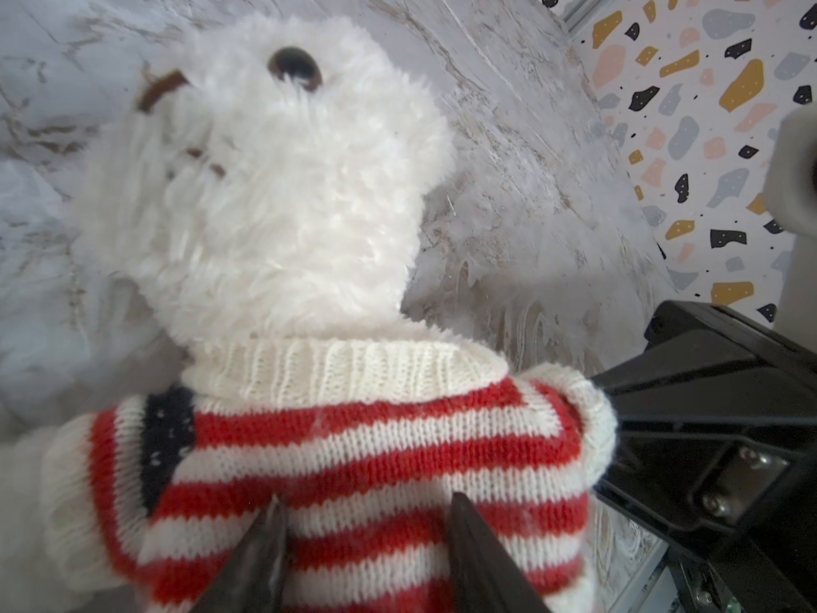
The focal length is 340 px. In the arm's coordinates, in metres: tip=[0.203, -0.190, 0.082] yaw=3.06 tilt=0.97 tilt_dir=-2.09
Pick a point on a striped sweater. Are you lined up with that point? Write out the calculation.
Striped sweater: at (361, 428)
Spot straight below the gripper: (364, 522)
Error right in the picture ≈ -0.007 m
Error up in the picture ≈ 0.022 m
Picture right, in the arm's axes = (cos(yaw), sin(yaw)) = (cos(3.06), sin(3.06)) = (-0.997, 0.082)
Picture up, in the arm's axes = (-sin(yaw), cos(yaw)) = (-0.082, -0.997)
Move = error right * picture right + error up * picture up = -0.007 * (-0.997, 0.082) + 0.022 * (-0.082, -0.997) = (0.005, -0.023) m
New position = tip + move = (0.203, -0.190) + (0.005, -0.023) = (0.208, -0.213) m
Length of the move = sqrt(0.005^2 + (-0.023)^2) = 0.024 m
Lined up (within 0.02 m)? 0.024 >= 0.02, so no
